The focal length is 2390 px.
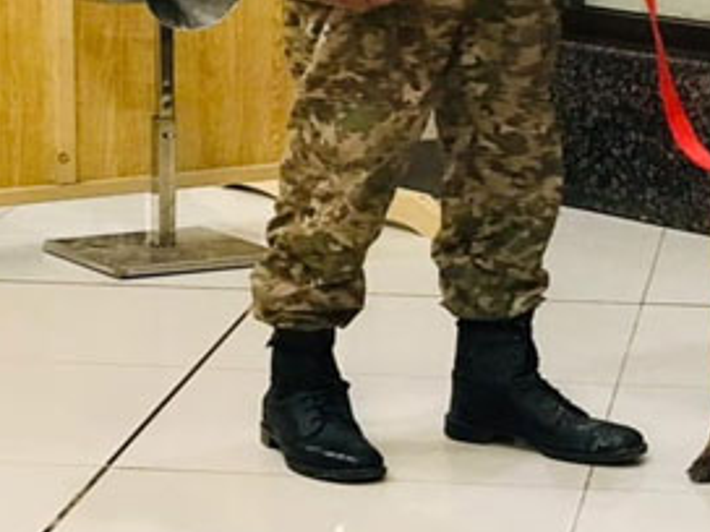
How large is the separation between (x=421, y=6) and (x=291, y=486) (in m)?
0.72

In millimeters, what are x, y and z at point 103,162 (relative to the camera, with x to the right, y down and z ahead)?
(-533, -218, 5060)

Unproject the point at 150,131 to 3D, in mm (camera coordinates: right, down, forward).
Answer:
(-436, -286, 5084)

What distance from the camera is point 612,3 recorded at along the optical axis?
5.64 meters

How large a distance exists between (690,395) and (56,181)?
1.62m

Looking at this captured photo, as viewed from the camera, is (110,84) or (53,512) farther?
(110,84)

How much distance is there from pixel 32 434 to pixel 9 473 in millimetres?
208

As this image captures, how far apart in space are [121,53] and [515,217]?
1661 mm

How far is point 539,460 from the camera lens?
11.8 ft

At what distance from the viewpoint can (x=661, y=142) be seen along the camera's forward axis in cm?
532

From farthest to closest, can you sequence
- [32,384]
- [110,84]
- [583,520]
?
[110,84], [32,384], [583,520]

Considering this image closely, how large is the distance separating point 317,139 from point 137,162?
5.57 feet

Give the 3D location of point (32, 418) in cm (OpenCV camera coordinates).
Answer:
(-52, 24, 382)

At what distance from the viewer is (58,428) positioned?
3764 millimetres

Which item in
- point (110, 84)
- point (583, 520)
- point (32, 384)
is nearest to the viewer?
point (583, 520)

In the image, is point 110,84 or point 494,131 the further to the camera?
point 110,84

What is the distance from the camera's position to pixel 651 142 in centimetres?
534

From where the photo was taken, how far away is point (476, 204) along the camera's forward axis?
3.57 metres

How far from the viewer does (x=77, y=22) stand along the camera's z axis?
4.94 m

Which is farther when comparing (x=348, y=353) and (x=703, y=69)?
(x=703, y=69)

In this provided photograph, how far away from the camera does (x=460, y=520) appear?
3.32 meters

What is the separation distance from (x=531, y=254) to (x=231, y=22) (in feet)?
5.51

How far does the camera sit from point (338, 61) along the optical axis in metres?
3.41
